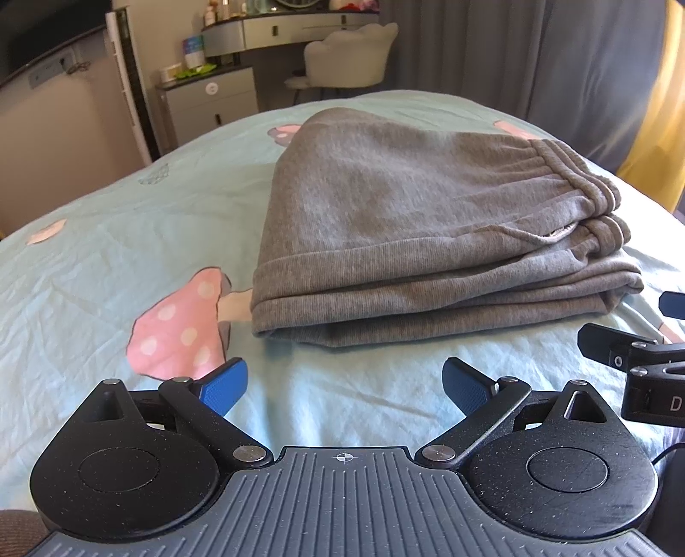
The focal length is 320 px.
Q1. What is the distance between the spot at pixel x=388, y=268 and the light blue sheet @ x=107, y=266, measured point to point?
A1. about 272 millimetres

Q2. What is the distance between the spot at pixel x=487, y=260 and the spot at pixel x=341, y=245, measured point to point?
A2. about 90 millimetres

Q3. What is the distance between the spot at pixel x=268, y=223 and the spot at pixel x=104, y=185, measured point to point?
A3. about 1696 millimetres

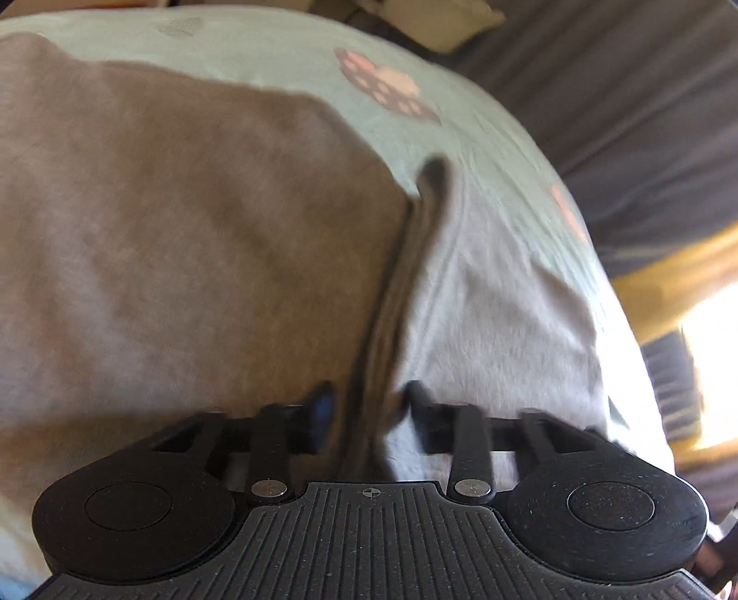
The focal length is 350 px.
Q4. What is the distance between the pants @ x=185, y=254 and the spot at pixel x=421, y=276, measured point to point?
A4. about 112 millimetres

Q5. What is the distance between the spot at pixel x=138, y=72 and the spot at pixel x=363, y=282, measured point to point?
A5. about 192 millimetres

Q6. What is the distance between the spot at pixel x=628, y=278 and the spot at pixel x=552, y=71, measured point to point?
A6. about 866 millimetres

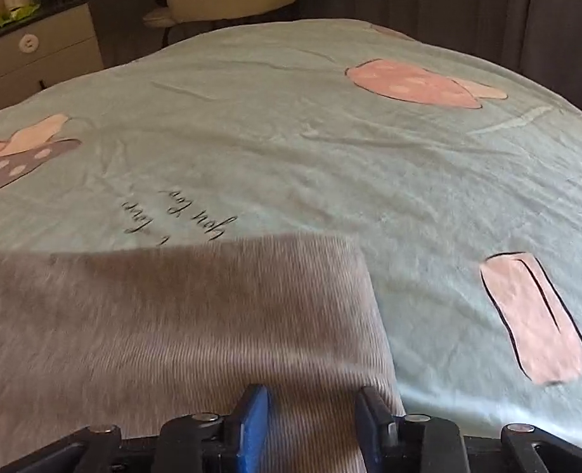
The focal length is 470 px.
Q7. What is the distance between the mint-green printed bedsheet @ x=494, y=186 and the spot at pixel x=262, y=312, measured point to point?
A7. about 182 millimetres

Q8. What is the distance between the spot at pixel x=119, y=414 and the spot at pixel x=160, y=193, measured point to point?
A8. about 190 millimetres

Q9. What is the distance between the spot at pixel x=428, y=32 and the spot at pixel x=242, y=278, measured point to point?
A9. about 1230 millimetres

